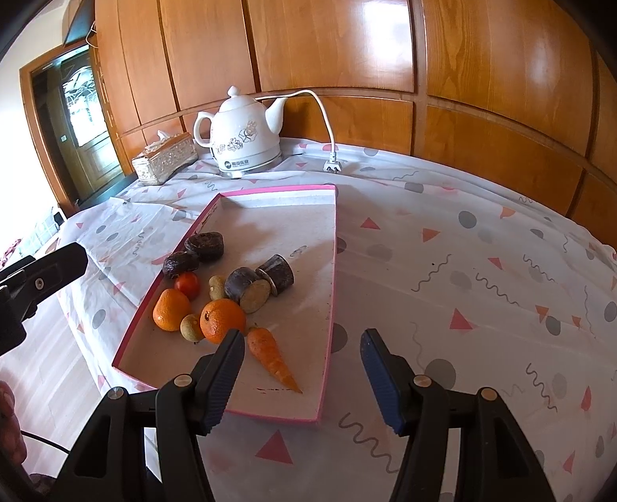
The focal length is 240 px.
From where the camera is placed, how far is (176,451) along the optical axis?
38mm

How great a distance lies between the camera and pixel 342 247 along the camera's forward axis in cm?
28.3

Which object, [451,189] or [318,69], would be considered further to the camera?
[318,69]

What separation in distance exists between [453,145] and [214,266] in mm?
463

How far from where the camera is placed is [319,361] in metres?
0.177

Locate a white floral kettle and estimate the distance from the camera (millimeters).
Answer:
(244, 139), 434 millimeters

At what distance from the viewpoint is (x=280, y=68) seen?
44.4 centimetres

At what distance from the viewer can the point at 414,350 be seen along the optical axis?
0.182 m

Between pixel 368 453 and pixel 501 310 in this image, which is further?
pixel 501 310

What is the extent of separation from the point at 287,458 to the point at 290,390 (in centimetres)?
5.4

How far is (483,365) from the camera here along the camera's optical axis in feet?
0.520

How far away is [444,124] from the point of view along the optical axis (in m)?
0.363

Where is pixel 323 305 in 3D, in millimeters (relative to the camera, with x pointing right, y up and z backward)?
(14, -50, -218)

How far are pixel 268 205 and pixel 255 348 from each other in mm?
238

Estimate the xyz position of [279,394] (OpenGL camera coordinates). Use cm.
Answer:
(-2.1, -10.7, -15.8)

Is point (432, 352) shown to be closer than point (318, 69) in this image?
Yes

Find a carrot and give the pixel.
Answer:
(272, 357)

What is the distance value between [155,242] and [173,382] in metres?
0.346

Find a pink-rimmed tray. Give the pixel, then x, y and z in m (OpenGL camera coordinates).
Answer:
[336, 244], at (0.027, 0.006, -0.237)

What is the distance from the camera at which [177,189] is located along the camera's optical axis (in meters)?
0.483

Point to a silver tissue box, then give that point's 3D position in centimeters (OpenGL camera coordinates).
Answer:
[165, 157], at (-38.6, 26.1, -54.6)

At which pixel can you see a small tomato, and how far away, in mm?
(187, 284), 224 mm
